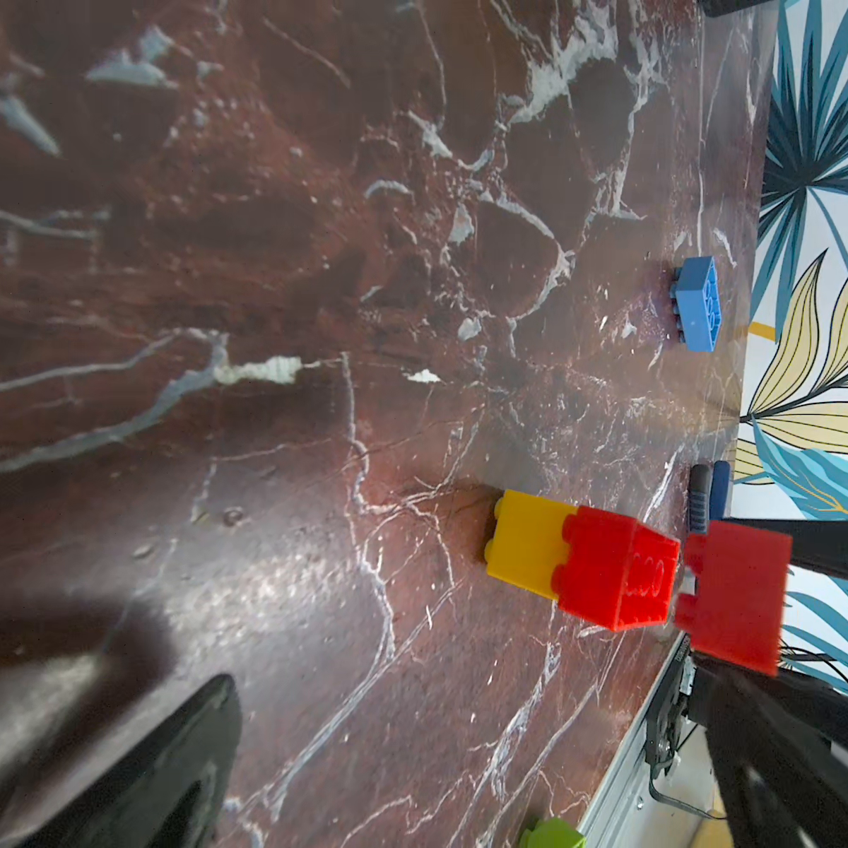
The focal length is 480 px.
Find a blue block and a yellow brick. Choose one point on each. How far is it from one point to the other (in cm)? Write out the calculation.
Blue block: pixel (694, 290), depth ≈ 33.6 cm
Yellow brick: pixel (528, 549), depth ≈ 17.6 cm
Difference across the image ≈ 18.9 cm
Depth difference = 33.6 − 17.6 = 16.0 cm
Distance = √(difference across the image² + depth difference²) = √(18.9² + 16.0²) = 24.8 cm
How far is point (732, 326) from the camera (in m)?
0.563
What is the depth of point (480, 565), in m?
0.192
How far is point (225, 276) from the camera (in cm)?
10.2
